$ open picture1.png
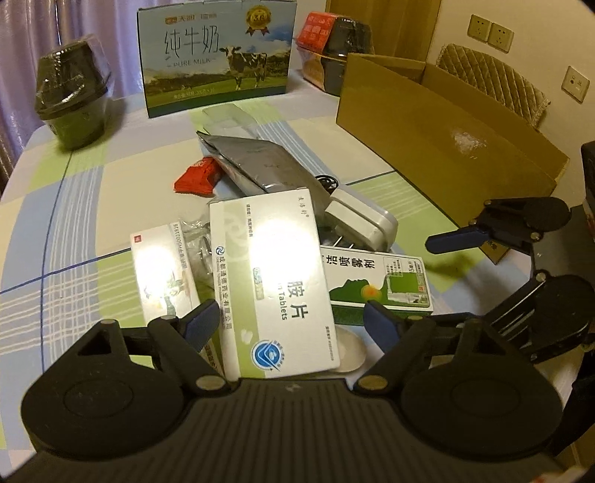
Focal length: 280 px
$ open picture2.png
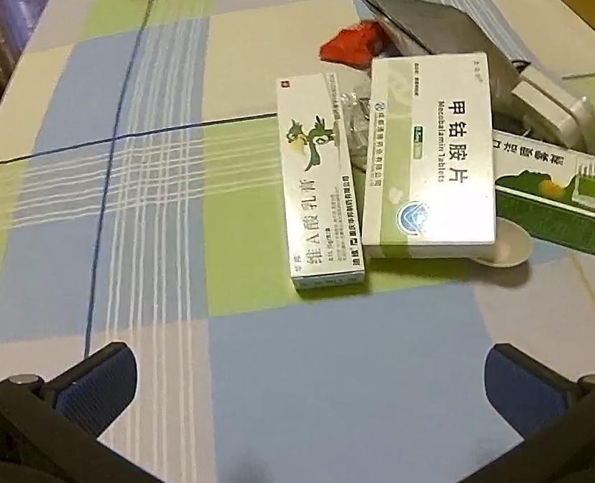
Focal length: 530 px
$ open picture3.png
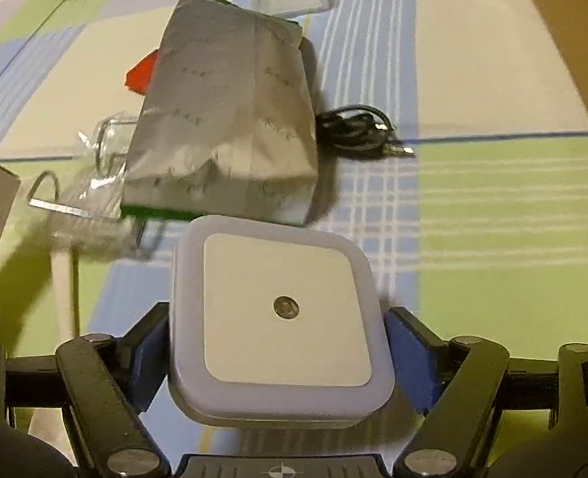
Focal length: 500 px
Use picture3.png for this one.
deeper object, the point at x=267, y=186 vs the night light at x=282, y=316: point at x=267, y=186
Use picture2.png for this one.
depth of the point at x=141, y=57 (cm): 46
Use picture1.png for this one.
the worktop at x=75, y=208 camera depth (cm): 26
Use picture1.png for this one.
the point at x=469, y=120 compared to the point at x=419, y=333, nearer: point at x=419, y=333
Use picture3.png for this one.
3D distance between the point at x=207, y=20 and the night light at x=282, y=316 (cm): 20
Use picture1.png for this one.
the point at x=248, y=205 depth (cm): 19
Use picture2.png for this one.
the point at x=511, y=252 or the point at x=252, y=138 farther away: point at x=252, y=138
